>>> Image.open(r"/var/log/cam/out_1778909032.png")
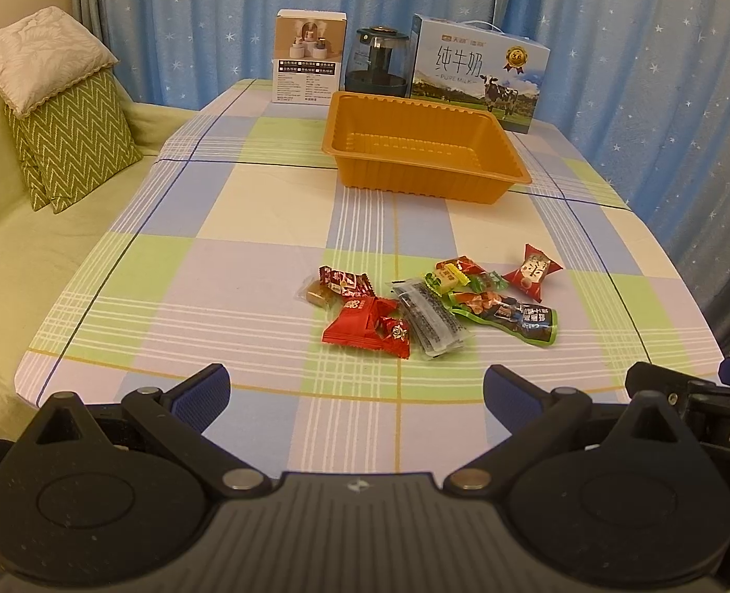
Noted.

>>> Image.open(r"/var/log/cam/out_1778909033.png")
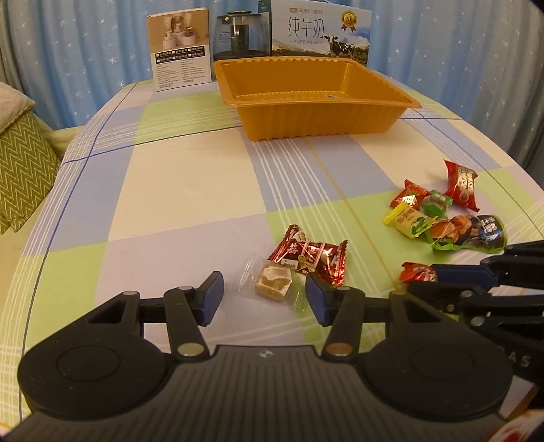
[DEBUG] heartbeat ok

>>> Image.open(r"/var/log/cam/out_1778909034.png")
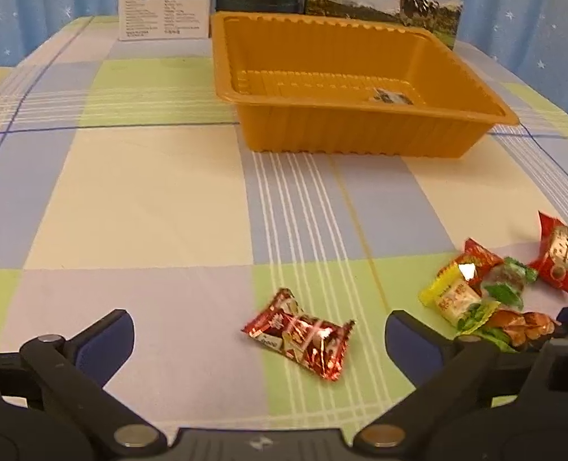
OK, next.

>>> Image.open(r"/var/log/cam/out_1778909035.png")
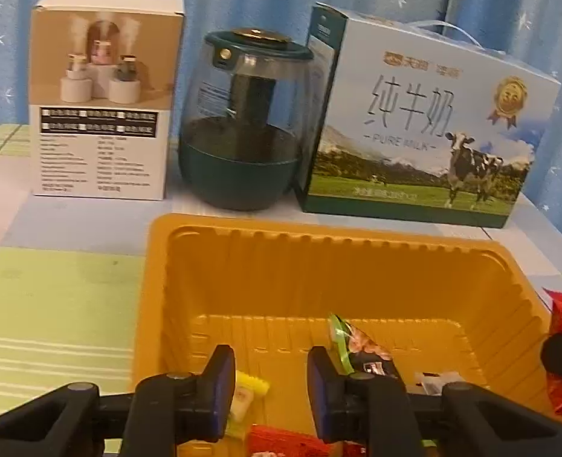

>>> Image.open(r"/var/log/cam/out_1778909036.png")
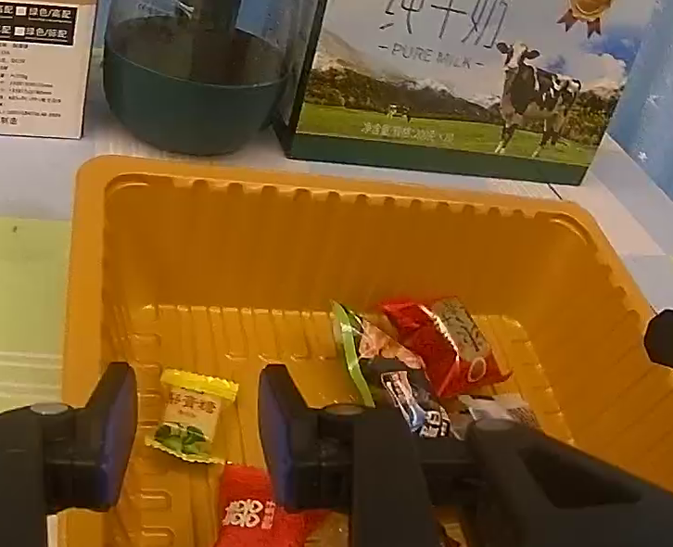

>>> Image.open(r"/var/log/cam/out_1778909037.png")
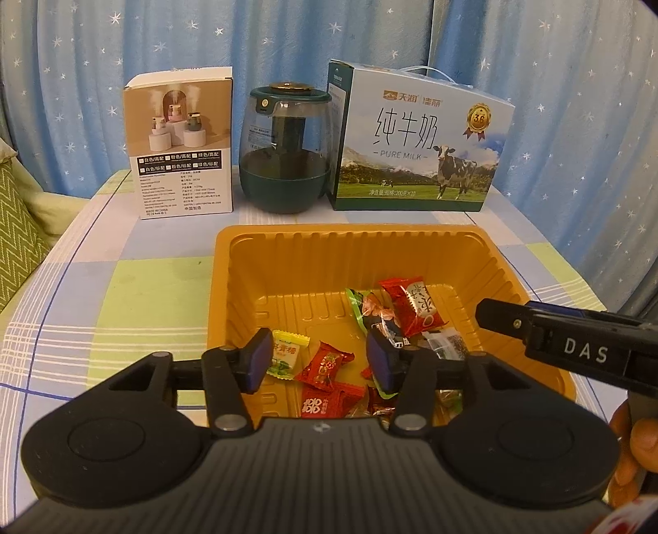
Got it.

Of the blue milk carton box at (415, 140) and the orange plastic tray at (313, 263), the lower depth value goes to the orange plastic tray.
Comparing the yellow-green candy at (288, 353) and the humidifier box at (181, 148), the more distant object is the humidifier box.
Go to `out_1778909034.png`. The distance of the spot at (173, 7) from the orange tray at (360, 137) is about 37.2 centimetres.
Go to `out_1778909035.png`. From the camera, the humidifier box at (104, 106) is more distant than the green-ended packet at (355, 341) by 8.9 centimetres.
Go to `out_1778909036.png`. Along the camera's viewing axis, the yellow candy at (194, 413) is 27.0 centimetres out.
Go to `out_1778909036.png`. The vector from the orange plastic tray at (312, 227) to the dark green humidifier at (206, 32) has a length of 16.9 centimetres.
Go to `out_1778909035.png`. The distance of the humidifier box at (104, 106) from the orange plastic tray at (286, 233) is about 20.8 centimetres.
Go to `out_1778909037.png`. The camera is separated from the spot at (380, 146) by 38.3 centimetres.
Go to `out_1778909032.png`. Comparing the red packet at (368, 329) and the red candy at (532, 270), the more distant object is the red candy.
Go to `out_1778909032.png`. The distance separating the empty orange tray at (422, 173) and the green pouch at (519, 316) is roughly 21.8 centimetres.
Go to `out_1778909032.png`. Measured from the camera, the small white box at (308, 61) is 64.1 centimetres away.
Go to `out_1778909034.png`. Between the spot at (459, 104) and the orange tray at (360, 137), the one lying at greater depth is the spot at (459, 104).
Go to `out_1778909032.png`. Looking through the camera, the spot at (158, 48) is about 101.1 centimetres away.
